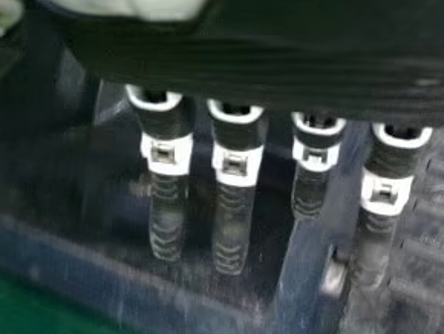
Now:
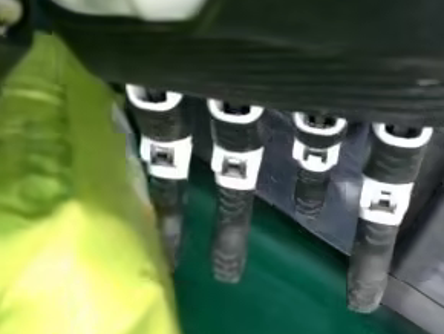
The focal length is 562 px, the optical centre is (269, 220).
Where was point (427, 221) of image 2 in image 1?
out of view
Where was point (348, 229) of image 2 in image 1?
out of view
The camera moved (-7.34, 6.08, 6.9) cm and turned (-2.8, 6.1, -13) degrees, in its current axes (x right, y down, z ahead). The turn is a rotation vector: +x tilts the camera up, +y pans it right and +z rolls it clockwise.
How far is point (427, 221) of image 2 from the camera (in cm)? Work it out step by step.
In image 1: out of view, so can't triangulate
Depth ≈ 19.1 cm
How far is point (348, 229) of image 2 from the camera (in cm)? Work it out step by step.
In image 1: out of view, so can't triangulate
Depth ≈ 22.7 cm
